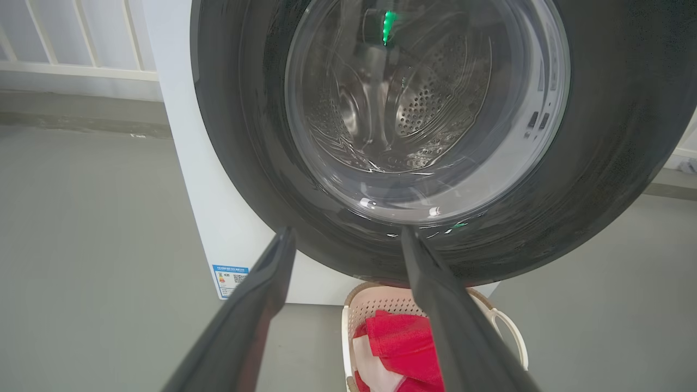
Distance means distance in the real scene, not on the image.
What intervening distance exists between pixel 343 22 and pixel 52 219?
0.96 meters

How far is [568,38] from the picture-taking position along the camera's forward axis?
0.28 metres

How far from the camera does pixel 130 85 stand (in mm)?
1058

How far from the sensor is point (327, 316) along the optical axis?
1.948 feet

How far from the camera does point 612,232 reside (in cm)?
96.2

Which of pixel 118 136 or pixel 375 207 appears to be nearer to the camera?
pixel 375 207

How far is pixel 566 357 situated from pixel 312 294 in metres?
0.58

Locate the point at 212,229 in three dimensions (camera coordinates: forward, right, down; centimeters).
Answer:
(45.6, -23.3, 7.0)

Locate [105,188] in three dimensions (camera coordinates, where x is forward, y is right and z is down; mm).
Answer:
(829, -776, -4)

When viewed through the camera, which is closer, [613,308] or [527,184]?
[527,184]

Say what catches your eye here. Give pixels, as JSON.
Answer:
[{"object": "shiny drum", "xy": [419, 103]}]

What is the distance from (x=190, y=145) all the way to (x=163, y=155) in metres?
0.80

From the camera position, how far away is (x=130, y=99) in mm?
1116

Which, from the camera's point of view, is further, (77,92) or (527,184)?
(77,92)

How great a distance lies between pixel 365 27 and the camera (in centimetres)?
32.4

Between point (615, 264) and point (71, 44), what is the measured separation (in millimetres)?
2042

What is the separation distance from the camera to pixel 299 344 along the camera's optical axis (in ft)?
1.76

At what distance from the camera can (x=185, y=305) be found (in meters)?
0.58
